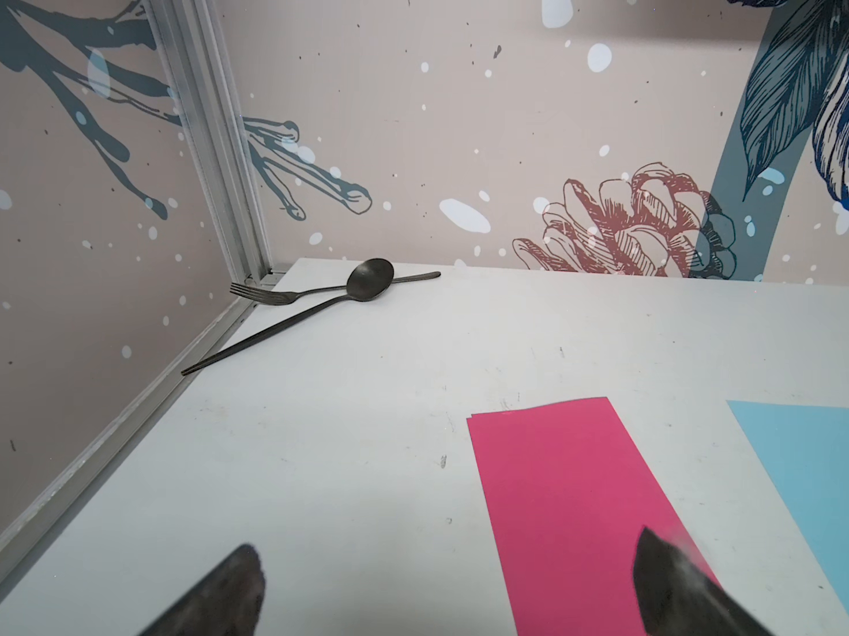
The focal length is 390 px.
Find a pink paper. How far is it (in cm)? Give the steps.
Location: (573, 493)
Opposite edges: (502, 567), (682, 525)
Span in pixels = √((682 − 502)² + (567 − 525)²) = 185 px
True span ≈ 10.5 cm
Depth = focal length × true span ÷ span in pixels = 390 × 10.5 ÷ 185 = 22.1 cm
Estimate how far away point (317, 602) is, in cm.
18.6
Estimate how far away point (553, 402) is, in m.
0.291
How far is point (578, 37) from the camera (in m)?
0.379
